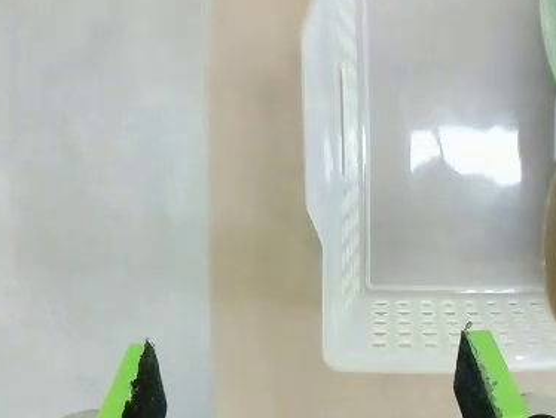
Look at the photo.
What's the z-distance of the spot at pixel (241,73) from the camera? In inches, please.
Approx. 11.4 inches
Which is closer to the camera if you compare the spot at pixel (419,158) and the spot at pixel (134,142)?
The spot at pixel (419,158)
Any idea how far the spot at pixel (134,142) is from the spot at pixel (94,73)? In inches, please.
Approx. 8.0 inches
